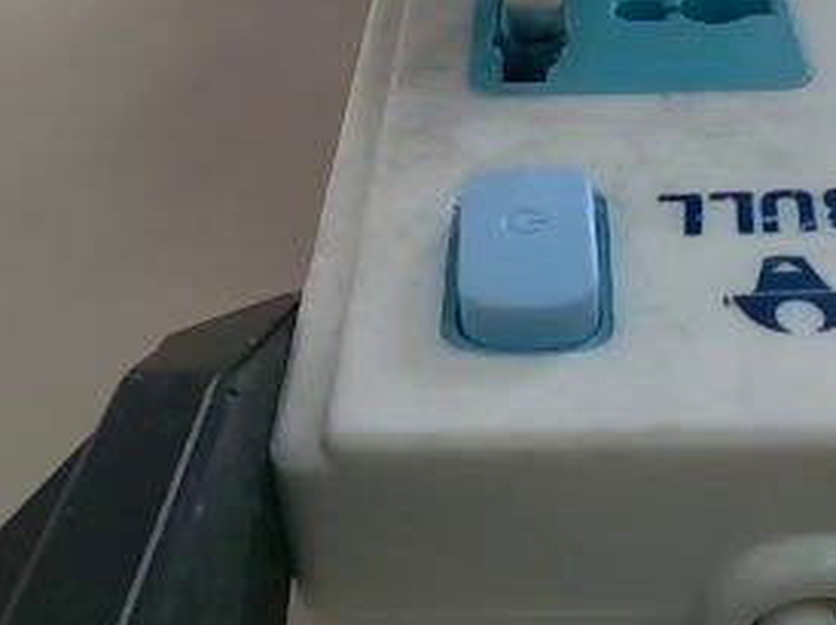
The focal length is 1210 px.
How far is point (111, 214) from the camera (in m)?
0.16
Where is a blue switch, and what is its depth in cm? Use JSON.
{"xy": [529, 266], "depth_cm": 9.1}
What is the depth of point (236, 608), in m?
0.08
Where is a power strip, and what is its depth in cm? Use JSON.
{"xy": [672, 333], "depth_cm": 9.0}
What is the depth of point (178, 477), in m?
0.07
